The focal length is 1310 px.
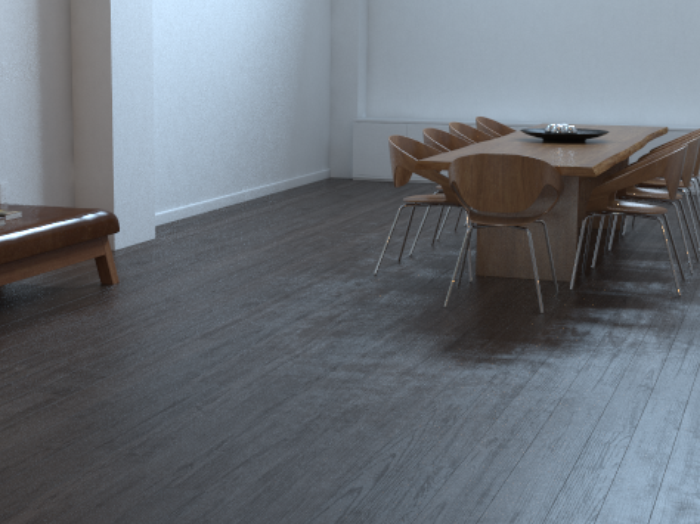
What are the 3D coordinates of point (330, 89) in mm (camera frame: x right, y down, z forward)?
(-210, -1793, 13592)

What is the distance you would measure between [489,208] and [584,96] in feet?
21.3

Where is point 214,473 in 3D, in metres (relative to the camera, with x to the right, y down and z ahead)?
(-0.44, 0.69, 4.28)

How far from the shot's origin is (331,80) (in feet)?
44.6

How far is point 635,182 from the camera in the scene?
7379 mm

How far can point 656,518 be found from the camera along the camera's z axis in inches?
155

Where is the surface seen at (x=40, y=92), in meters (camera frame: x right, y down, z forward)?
(-1.99, -1.09, 8.35)

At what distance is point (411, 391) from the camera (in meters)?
5.32

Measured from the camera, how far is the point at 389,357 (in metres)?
5.89

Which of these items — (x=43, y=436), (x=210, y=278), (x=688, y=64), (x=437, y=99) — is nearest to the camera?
(x=43, y=436)

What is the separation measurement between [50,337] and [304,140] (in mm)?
7034

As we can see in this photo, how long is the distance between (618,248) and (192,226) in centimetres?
317

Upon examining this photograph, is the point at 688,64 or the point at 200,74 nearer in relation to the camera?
the point at 200,74

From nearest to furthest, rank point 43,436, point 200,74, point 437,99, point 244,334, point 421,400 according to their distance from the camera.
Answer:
point 43,436
point 421,400
point 244,334
point 200,74
point 437,99

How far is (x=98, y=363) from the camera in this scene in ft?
18.7

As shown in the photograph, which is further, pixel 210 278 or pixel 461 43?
pixel 461 43

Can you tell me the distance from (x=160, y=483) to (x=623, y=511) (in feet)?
4.74

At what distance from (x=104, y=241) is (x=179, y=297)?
2.12ft

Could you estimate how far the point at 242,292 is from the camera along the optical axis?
7.36 metres

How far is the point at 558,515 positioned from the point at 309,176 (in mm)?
9387

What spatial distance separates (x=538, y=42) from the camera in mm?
13148

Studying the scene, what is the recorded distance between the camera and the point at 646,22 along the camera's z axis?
12.8m

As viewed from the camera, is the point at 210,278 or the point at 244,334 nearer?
the point at 244,334
